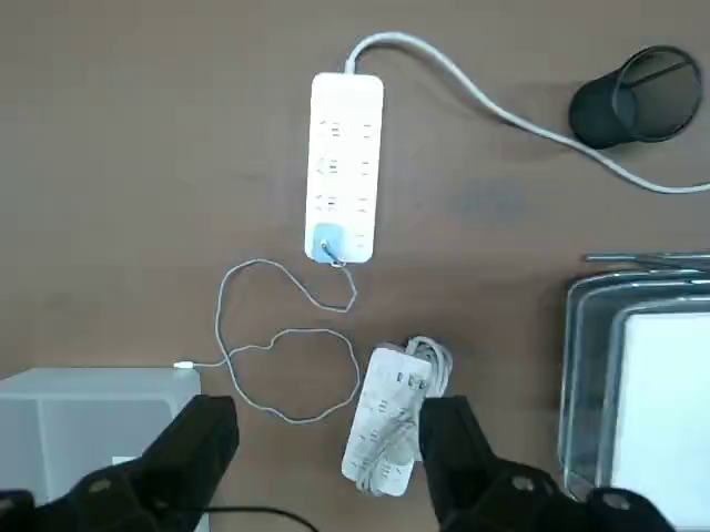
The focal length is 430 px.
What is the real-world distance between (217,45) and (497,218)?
38.9 centimetres

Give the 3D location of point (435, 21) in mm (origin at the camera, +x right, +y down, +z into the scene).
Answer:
(89, -287, 491)

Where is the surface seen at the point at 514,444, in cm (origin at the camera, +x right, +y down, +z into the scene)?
(21.1, 23.7, 57.8)

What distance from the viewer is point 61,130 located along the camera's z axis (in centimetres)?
50.7

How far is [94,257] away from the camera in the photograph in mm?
533

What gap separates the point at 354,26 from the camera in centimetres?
49.1

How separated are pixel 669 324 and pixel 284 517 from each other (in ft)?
1.731

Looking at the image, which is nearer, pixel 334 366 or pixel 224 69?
pixel 224 69

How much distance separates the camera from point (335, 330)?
55.0cm

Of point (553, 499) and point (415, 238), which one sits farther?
point (415, 238)

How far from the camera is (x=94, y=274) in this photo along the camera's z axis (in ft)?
1.758

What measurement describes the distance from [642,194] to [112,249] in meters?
0.660

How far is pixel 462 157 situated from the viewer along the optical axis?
0.515 meters

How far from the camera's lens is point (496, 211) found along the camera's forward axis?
526mm

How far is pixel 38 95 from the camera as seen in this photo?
0.501 m

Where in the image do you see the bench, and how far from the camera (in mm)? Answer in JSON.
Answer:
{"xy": [132, 166], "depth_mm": 515}

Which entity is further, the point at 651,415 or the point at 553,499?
the point at 651,415

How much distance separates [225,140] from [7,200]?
0.280 meters
